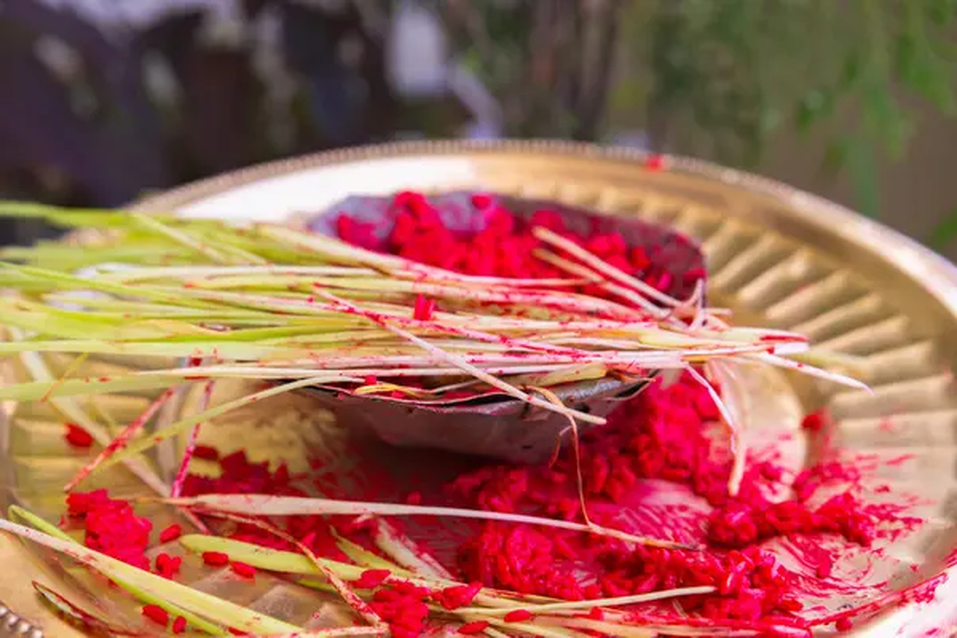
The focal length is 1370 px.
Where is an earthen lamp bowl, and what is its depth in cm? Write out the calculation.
Pixel: (498, 410)
Edges: (351, 426), (677, 232)
Size in the image = √((677 − 351)² + (426 − 232)²) = 379 px
Actual size ≈ 10.5 cm
Distance = focal length × actual size / size in the image = 1370 × 10.5 / 379 = 38.0 cm
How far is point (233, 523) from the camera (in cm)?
37.9
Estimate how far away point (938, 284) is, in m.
0.461
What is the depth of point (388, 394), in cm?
36.8
